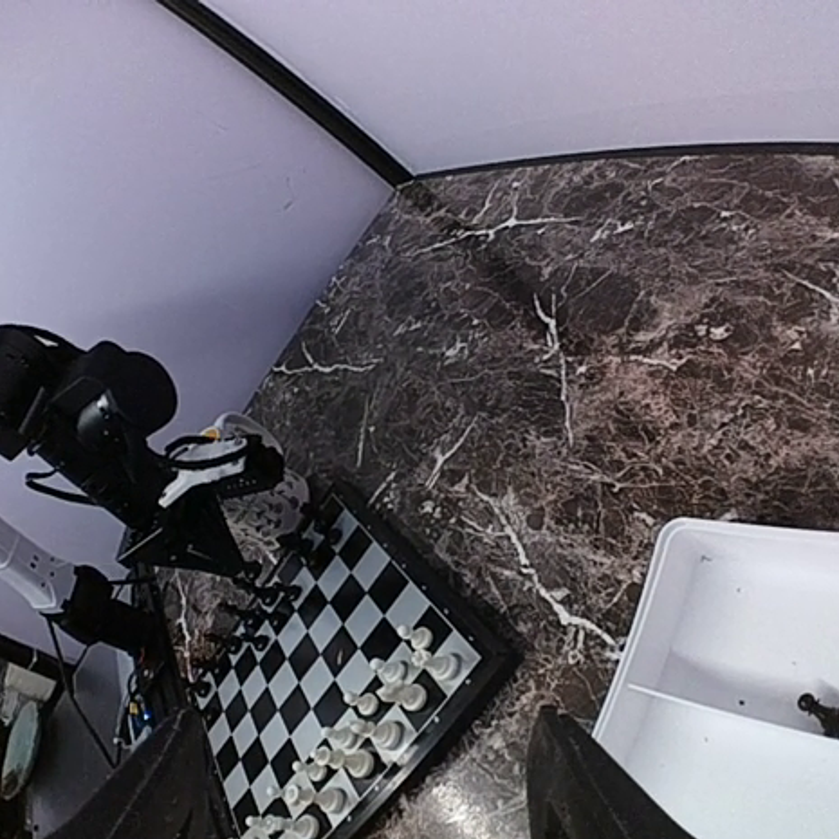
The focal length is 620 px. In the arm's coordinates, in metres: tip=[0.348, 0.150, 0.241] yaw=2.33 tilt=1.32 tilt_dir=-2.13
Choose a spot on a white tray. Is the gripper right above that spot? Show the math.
White tray: at (756, 617)
Going straight down, the gripper lands at: (730, 804)
Gap right in the picture: about 0.036 m
Gap up in the picture: about 0.083 m
Picture right, in the arm's axes = (cos(yaw), sin(yaw)) = (cos(2.33), sin(2.33)) = (-0.688, 0.725)
Picture up, in the arm's axes = (-sin(yaw), cos(yaw)) = (-0.725, -0.688)
Move = gap right * picture right + gap up * picture up = 0.036 * (-0.688, 0.725) + 0.083 * (-0.725, -0.688) = (-0.085, -0.031) m
New position = tip + move = (0.348, 0.150) + (-0.085, -0.031) = (0.263, 0.119) m
Length of the move = sqrt((-0.085)^2 + (-0.031)^2) = 0.090 m
Lined up (within 0.02 m)? 0.090 >= 0.02, so no
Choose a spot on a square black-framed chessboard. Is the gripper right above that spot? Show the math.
Square black-framed chessboard: at (267, 708)
Going straight down, the gripper lands at: (730, 804)
Gap right in the picture: about -0.342 m
Gap up in the picture: about 0.142 m
Picture right, in the arm's axes = (cos(yaw), sin(yaw)) = (cos(2.33), sin(2.33)) = (-0.688, 0.725)
Picture up, in the arm's axes = (-sin(yaw), cos(yaw)) = (-0.725, -0.688)
Move = gap right * picture right + gap up * picture up = -0.342 * (-0.688, 0.725) + 0.142 * (-0.725, -0.688) = (0.132, -0.346) m
New position = tip + move = (0.348, 0.150) + (0.132, -0.346) = (0.480, -0.196) m
Length of the move = sqrt(0.132^2 + (-0.346)^2) = 0.370 m
Lined up (within 0.02 m)? 0.370 >= 0.02, so no
